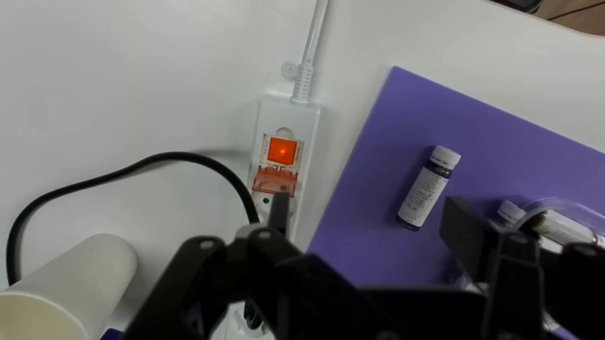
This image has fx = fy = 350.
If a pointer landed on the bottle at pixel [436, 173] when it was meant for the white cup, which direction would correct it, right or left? left
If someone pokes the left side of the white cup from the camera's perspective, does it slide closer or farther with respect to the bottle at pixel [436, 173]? closer
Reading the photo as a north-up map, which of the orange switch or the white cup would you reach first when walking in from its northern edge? the orange switch
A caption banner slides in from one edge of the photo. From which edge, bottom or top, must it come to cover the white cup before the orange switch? bottom
